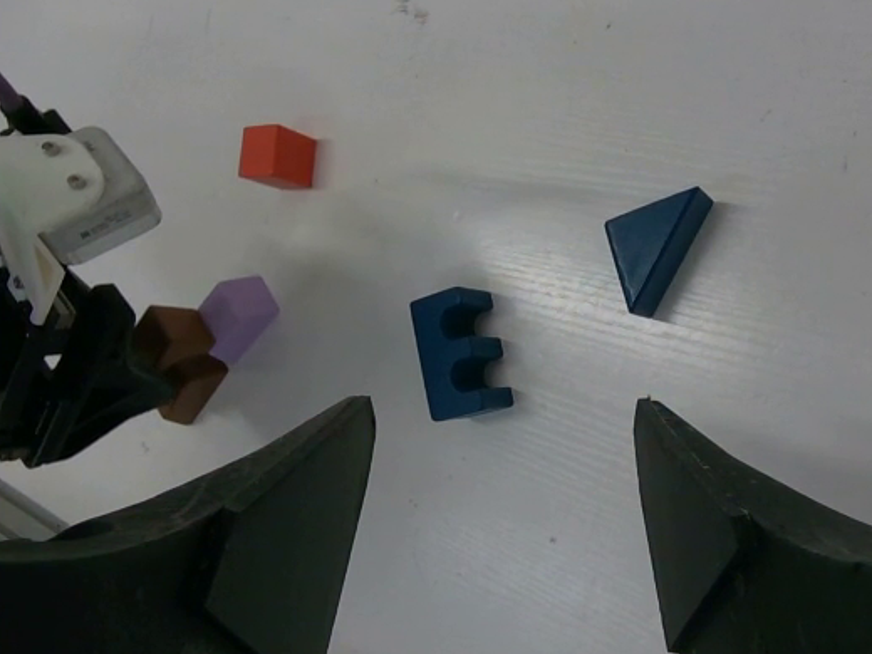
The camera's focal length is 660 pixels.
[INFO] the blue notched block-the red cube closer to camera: the blue notched block
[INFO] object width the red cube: 1.7 inches
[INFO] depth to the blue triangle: 10.3 inches
